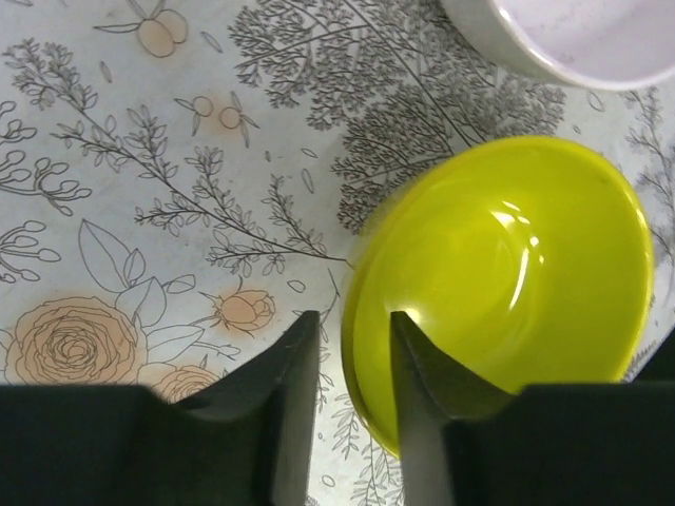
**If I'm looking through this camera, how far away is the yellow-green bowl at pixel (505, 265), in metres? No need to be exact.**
About 0.17 m from the camera.

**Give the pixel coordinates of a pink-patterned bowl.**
This image doesn't seem to have a pink-patterned bowl in it.

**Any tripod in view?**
No.

